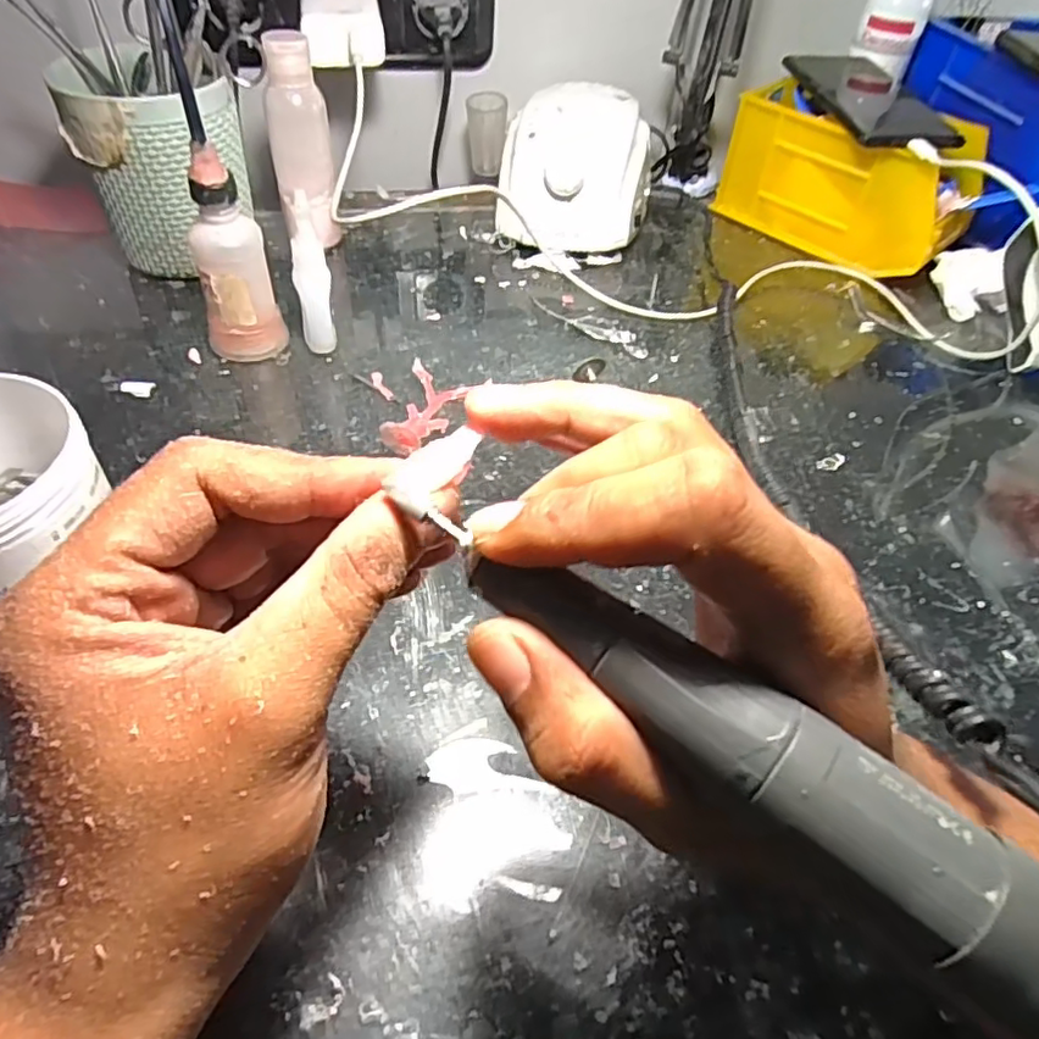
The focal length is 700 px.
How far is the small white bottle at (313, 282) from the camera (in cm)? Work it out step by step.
Opposite edges: (294, 192), (327, 355)
True size ≈ 9.2 cm
Apparent size = sqrt((327 - 294)^2 + (355 - 192)^2) = 166 px
Distance = focal length * true size / apparent size = 700 * 9.2 / 166 = 38.8 cm
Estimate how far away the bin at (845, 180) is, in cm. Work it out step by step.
Opposite edges: (732, 127), (964, 231)
True size ≈ 19.4 cm
Apparent size = sqrt((964 - 732)^2 + (231 - 127)^2) = 254 px
Distance = focal length * true size / apparent size = 700 * 19.4 / 254 = 53.5 cm
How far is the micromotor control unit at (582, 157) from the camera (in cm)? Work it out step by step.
Opposite edges: (574, 81), (574, 255)
True size ≈ 12.9 cm
Apparent size = 255 - 81 = 174 px
Distance = focal length * true size / apparent size = 700 * 12.9 / 174 = 51.9 cm
